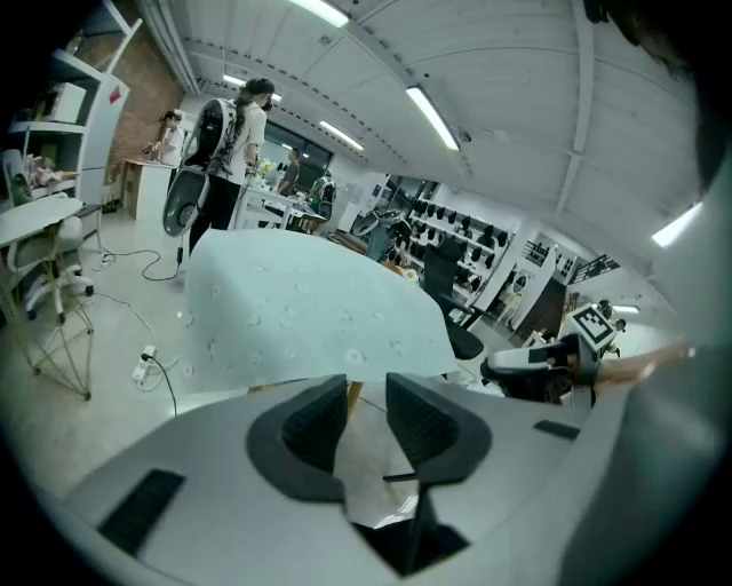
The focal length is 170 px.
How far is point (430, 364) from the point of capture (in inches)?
10.05

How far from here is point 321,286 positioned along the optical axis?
1.032 feet

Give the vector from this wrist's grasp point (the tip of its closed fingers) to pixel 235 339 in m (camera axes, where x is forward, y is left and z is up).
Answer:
(0.058, 0.161, -0.003)

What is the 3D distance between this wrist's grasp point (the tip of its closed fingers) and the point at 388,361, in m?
0.122

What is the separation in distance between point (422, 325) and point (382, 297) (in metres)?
0.112

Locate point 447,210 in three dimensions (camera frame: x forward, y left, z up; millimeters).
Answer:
(2916, -1538, 1538)

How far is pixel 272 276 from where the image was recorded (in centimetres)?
26.6

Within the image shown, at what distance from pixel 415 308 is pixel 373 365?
26.5 cm

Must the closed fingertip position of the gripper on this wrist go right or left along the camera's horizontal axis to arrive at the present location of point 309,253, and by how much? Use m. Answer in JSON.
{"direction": "left", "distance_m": 0.161}

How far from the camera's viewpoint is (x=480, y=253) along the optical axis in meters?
2.531

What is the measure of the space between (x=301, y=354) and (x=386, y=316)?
0.183 metres

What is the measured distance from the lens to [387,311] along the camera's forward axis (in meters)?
0.344

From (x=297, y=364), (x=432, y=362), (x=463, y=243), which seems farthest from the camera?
(x=463, y=243)

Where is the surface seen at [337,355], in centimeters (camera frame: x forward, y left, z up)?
(19.6, 3.4, -7.7)

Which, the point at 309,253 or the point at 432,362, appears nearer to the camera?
the point at 432,362

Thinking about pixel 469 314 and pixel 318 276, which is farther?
pixel 469 314

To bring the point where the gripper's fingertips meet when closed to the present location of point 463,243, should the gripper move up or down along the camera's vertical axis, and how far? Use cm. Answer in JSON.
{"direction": "up", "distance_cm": 89.4}

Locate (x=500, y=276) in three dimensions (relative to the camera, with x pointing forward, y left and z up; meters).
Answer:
(2.703, -2.463, 0.270)

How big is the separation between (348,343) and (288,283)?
0.475ft

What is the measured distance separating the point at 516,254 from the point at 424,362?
3.570 m

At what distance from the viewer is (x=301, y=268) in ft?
1.123

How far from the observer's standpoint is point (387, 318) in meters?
0.318

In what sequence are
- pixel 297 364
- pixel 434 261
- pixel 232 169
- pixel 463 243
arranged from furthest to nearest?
1. pixel 463 243
2. pixel 434 261
3. pixel 232 169
4. pixel 297 364

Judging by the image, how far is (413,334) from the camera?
1.017 ft

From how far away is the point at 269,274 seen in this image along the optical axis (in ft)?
0.879

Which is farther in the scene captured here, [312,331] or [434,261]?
[434,261]

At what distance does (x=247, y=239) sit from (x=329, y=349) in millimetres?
332
